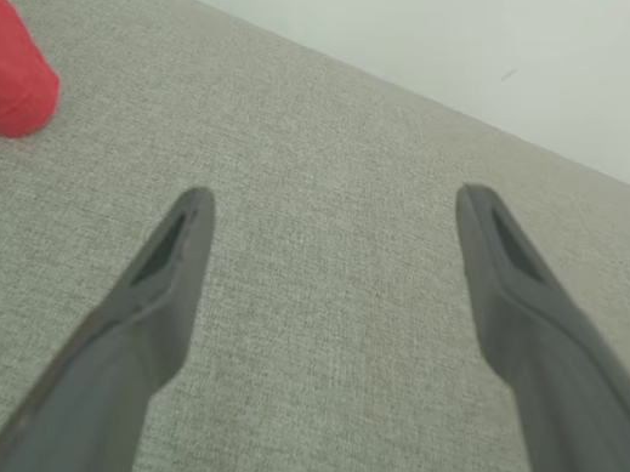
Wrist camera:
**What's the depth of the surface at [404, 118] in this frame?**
16.6 in

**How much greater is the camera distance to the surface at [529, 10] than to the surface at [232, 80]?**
9.4 in

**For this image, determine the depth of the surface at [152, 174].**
10.6 in

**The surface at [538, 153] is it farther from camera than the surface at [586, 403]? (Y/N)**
Y

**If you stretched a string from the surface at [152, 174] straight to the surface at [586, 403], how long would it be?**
9.0 in

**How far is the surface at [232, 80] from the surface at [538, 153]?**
10.6 in

